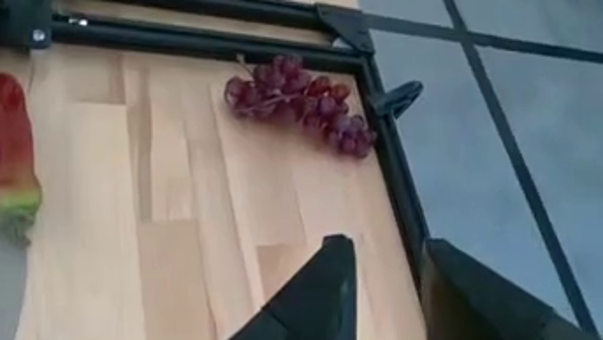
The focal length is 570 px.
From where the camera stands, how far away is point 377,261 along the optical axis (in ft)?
1.691

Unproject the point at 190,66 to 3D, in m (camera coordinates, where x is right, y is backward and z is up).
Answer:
(-0.103, -0.539, 0.098)

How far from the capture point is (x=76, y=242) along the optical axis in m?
0.417

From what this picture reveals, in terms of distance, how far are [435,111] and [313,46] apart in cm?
151.6

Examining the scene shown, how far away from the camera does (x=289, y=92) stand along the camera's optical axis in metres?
0.524

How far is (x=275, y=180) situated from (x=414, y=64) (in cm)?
172.4

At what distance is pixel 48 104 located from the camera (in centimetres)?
46.0

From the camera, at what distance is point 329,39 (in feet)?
2.053

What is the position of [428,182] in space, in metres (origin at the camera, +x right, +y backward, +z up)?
(0.415, -1.829, -0.040)

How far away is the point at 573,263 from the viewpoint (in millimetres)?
1922

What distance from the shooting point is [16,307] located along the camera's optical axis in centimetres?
38.1

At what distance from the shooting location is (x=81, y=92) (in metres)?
0.478

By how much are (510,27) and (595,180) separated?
31.86 inches

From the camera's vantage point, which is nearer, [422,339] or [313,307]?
[313,307]

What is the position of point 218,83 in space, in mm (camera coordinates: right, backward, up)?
(-77, -542, 82)

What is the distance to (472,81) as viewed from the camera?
2.220 metres

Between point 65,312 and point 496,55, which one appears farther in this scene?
point 496,55

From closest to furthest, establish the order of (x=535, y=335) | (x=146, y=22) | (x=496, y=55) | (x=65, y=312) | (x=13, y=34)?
(x=535, y=335), (x=65, y=312), (x=13, y=34), (x=146, y=22), (x=496, y=55)

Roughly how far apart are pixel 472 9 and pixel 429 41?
411mm

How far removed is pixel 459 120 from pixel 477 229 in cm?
45.2

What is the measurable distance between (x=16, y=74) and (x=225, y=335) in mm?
265

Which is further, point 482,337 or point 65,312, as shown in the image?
point 65,312

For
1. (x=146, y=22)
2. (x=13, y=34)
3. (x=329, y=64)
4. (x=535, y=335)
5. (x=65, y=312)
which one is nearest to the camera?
(x=535, y=335)
